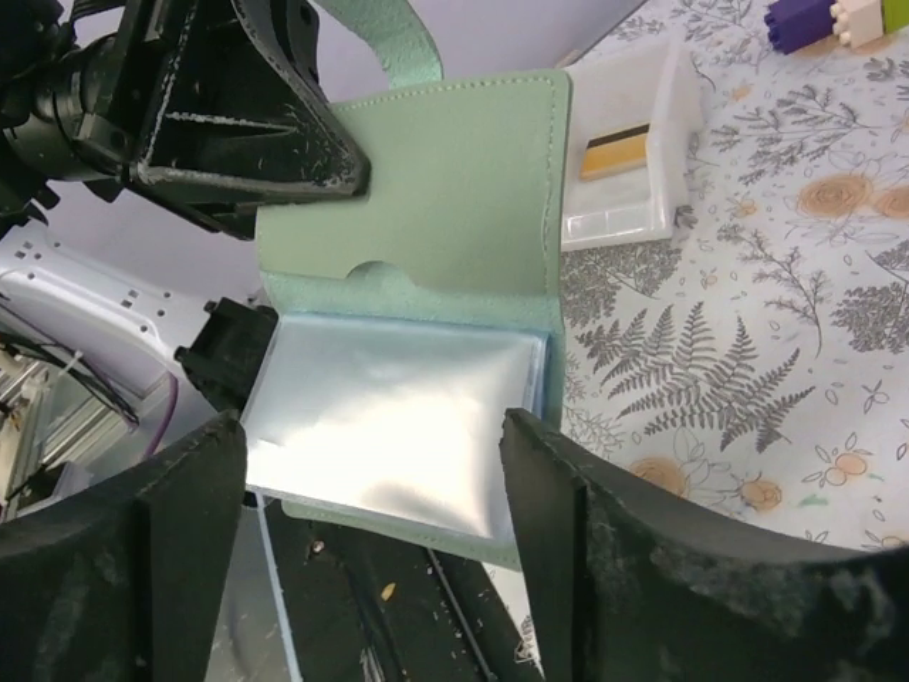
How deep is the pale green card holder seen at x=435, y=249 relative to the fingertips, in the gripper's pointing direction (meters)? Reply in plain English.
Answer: Along the tool axis, the pale green card holder seen at x=435, y=249 sits beyond the tool tip by 0.055 m.
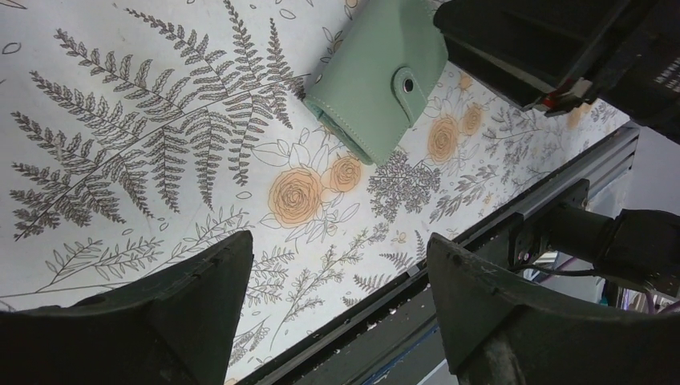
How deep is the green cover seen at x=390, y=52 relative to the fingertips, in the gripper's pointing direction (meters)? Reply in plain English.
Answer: Along the tool axis, the green cover seen at x=390, y=52 sits beyond the tool tip by 0.122 m.
